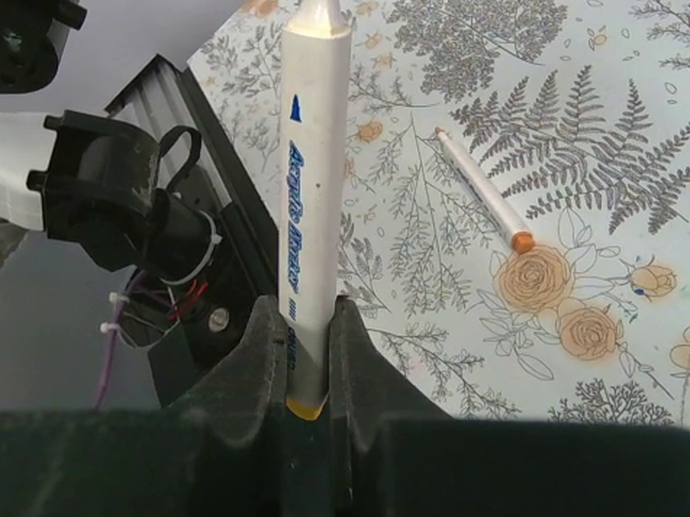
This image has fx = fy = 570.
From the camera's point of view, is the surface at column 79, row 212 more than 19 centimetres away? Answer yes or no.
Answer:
yes
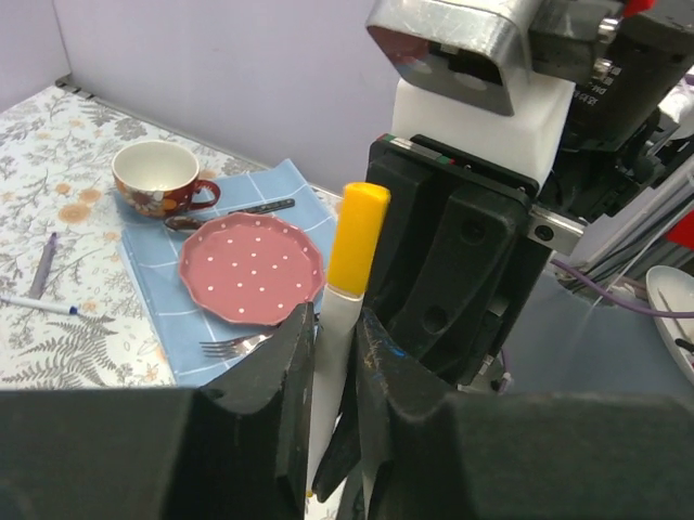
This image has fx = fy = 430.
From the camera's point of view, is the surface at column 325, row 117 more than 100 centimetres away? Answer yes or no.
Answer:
no
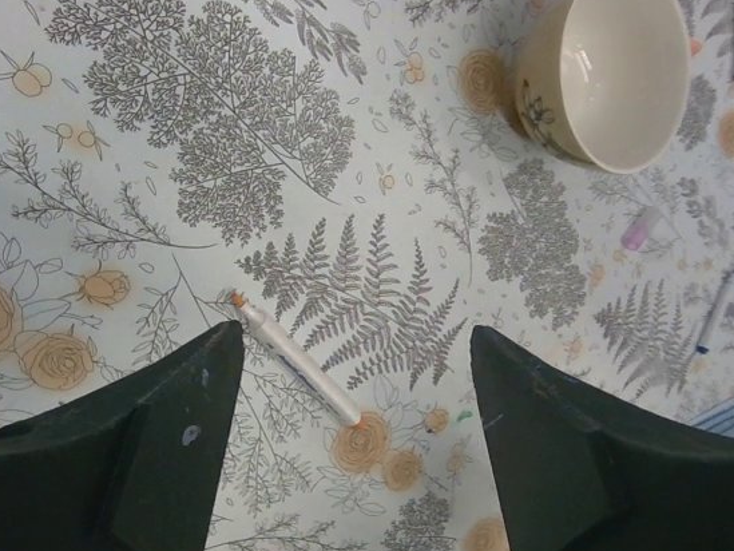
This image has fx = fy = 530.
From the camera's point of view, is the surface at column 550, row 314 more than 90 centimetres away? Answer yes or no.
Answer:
no
